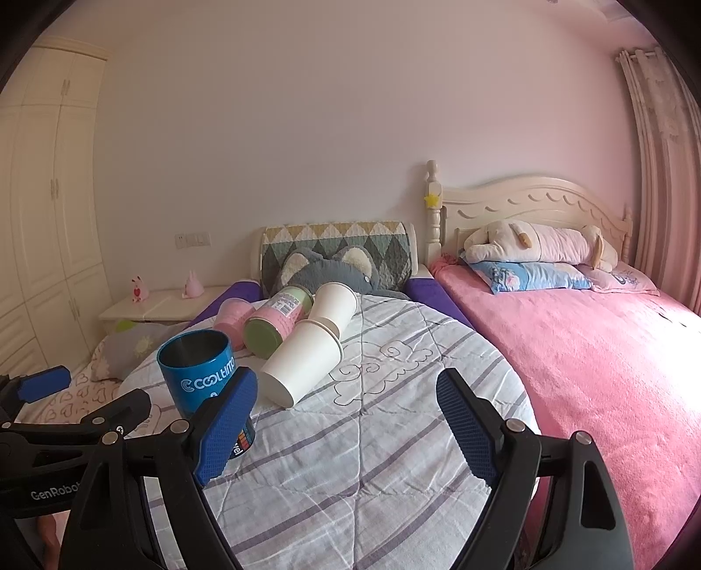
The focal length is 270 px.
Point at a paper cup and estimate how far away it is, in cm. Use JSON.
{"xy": [312, 351], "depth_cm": 29.0}
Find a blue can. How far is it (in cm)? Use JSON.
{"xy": [191, 384], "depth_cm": 16.7}
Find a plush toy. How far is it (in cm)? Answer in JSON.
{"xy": [504, 240], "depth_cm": 103.3}
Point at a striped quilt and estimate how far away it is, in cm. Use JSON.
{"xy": [359, 478], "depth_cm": 18.8}
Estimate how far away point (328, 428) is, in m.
0.246
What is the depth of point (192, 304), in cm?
121.4
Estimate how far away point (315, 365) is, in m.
0.285
